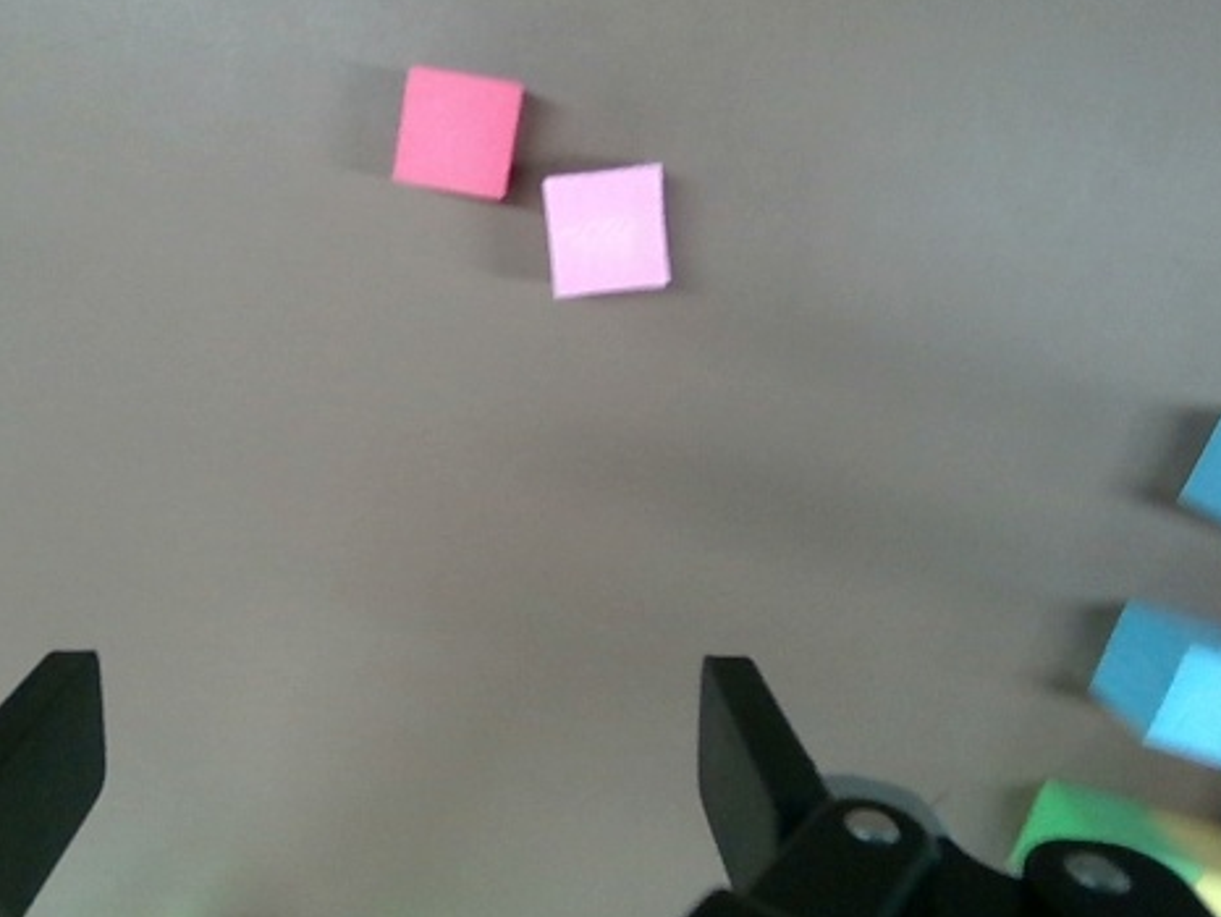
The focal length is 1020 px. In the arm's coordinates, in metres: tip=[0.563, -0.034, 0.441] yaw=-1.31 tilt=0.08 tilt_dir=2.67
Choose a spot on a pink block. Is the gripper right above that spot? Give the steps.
Pink block: pixel (459, 124)
Going straight down, the gripper lands at: (490, 322)
Error right in the image ≈ -0.012 m
Error up in the image ≈ 0.113 m
Image right, in the arm's axes = (cos(yaw), sin(yaw)) = (cos(-1.31), sin(-1.31)) = (0.258, -0.966)
Image up, in the arm's axes = (-sin(yaw), cos(yaw)) = (0.966, 0.258)
Move = error right * image right + error up * image up = -0.012 * (0.258, -0.966) + 0.113 * (0.966, 0.258) = (0.106, 0.041) m
Goal = tip + move = (0.563, -0.034) + (0.106, 0.041) = (0.669, 0.007) m
Length of the move = sqrt(0.106^2 + 0.041^2) = 0.114 m
Lined up (within 0.02 m)? 0.114 >= 0.02, so no
